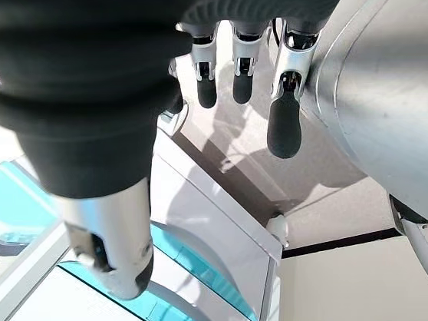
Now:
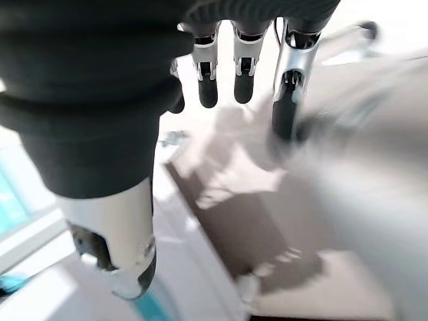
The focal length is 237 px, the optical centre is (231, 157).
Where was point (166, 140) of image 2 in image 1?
[168, 115]
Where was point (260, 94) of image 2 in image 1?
hidden
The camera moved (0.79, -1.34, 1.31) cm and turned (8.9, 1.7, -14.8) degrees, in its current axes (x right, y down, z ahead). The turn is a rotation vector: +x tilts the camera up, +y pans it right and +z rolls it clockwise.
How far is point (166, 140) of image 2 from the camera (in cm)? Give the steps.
Same point in image 1: (168, 115)
Lens distortion: small
With the camera's turn undone = (168, 115) rotated by (-8.9, -1.7, 14.8) degrees = (170, 136)
Disparity in x = 170 - 166 = 4 px, too small to triangulate
Depth by eye ≈ 70.7 cm
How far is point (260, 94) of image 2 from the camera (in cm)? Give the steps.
Same point in image 1: hidden, so can't triangulate
Depth by eye ≈ 71.7 cm
